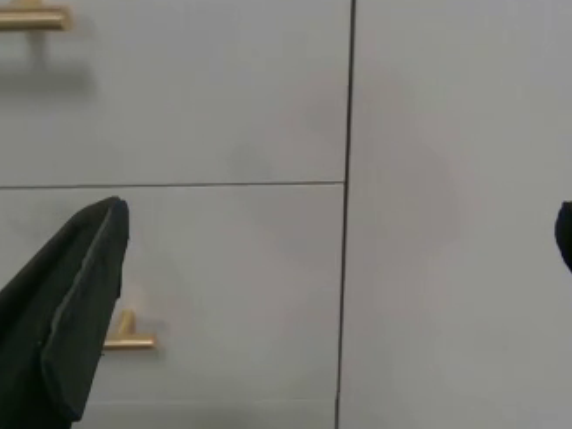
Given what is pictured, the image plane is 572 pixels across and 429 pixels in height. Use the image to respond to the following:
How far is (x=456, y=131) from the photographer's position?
0.351m

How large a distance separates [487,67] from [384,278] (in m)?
0.178

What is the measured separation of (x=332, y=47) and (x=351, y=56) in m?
0.013

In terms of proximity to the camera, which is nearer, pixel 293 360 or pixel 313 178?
pixel 313 178

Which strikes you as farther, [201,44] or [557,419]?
[557,419]

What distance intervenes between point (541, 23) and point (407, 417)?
40.5cm

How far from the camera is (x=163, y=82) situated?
1.066 feet

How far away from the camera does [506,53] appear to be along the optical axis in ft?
1.044

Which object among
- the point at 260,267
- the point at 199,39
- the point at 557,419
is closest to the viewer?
the point at 199,39

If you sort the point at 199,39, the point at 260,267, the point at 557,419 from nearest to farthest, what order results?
the point at 199,39
the point at 260,267
the point at 557,419

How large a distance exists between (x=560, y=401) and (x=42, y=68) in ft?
1.791

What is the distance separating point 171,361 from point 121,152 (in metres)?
0.216

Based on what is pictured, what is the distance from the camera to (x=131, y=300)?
1.442 feet

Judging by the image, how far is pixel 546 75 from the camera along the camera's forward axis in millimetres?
327

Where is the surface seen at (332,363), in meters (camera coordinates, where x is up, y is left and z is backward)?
(-0.133, -0.041, -0.503)

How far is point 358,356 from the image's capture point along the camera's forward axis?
49.8 centimetres

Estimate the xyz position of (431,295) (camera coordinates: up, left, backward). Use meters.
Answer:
(-0.064, -0.115, -0.446)

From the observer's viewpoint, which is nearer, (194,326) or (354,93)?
(354,93)

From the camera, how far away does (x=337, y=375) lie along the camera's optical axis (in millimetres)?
517

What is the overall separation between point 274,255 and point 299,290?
0.142 ft

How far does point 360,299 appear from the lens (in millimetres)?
448

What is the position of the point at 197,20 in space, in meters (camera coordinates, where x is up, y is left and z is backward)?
(0.102, 0.046, -0.303)

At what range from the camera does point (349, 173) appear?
0.369m
